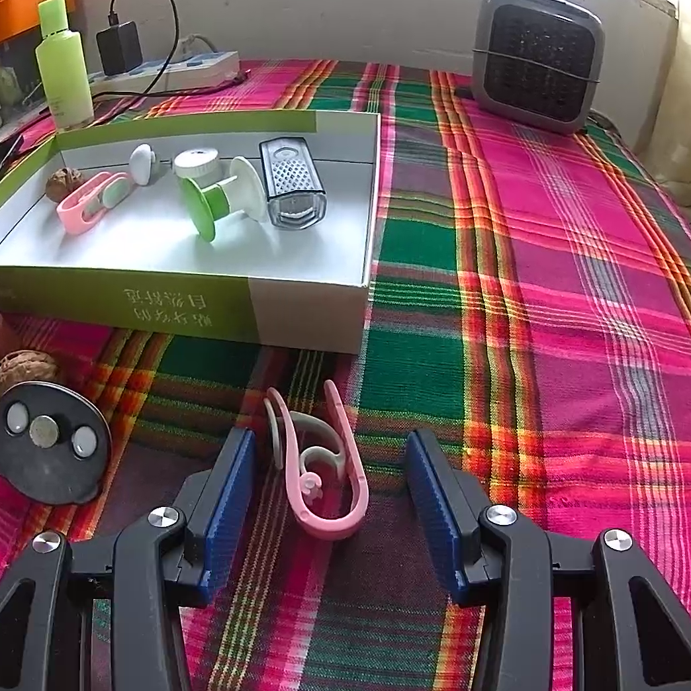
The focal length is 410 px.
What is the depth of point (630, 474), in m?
0.113
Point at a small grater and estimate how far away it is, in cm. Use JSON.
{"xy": [291, 183], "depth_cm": 17.9}
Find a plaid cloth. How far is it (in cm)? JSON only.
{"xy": [549, 318], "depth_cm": 16.0}
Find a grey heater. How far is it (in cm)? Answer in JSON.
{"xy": [537, 51], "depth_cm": 25.2}
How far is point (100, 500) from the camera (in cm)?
11.3
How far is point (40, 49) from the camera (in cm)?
24.8
